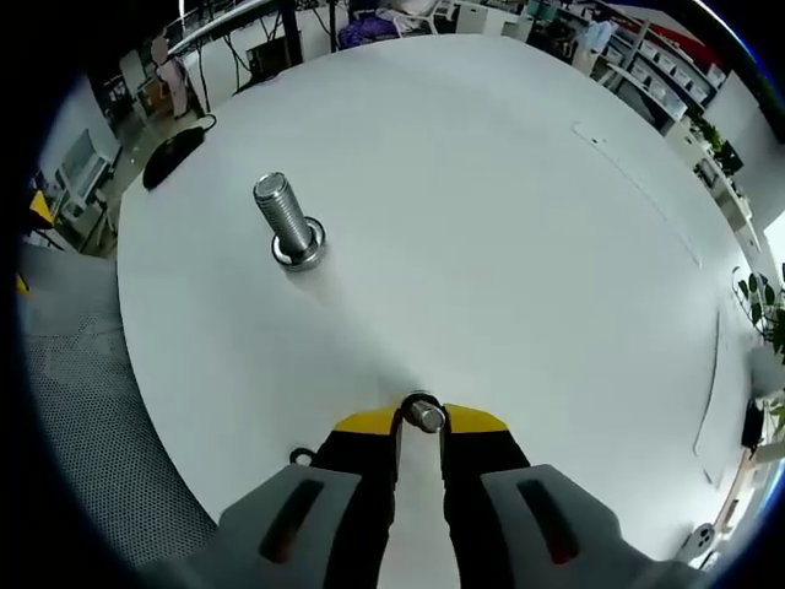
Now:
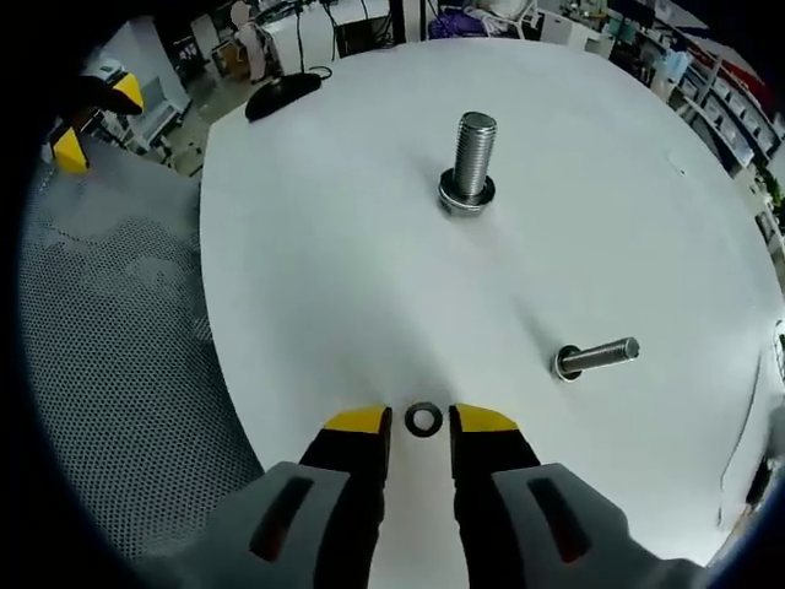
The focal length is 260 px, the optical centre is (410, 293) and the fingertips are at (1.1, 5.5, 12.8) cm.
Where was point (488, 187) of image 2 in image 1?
[314, 236]
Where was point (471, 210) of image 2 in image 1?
[310, 261]
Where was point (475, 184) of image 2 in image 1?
[301, 239]
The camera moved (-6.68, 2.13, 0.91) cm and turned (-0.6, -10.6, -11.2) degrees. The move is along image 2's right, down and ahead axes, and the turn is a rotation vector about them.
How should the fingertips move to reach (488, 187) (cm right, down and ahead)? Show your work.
Same point in image 1: (314, 236)
Lens distortion: too large to triangulate
Depth ≈ 14.7 cm
Right of the camera ≈ 4.9 cm
Down from the camera ≈ -6.6 cm
From the fingertips = (right, down, depth) − fingertips = (4.9, -6.6, 14.7) − (1.1, 5.5, 12.8) = (3.8, -12.1, 1.9) cm
If I closed now, would that point be between the fingertips? no
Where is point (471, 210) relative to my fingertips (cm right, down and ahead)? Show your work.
Same point in image 1: (310, 261)
Lens distortion: too large to triangulate
Depth ≈ 14.8 cm
Right of the camera ≈ 3.7 cm
Down from the camera ≈ -5.0 cm
From the fingertips = (right, down, depth) − fingertips = (3.7, -5.0, 14.8) − (1.1, 5.5, 12.8) = (2.6, -10.5, 2.0) cm
If I closed now, would that point be between the fingertips? no
